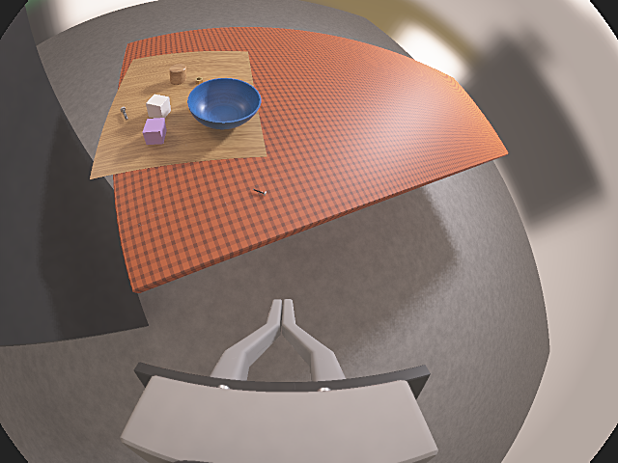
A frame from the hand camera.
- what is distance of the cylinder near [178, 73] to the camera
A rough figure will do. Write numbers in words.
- thirty-two centimetres
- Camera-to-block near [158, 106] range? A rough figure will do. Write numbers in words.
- twenty-eight centimetres
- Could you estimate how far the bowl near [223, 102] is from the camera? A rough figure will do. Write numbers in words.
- thirty-seven centimetres
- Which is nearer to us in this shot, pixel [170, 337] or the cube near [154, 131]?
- the cube near [154, 131]
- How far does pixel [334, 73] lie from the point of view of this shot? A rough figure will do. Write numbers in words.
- fifty-four centimetres
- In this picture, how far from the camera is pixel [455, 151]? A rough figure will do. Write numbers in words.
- sixty-four centimetres
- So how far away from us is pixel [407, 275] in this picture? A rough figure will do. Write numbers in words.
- one hundred forty-two centimetres
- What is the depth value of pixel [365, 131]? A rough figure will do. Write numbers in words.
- forty-eight centimetres
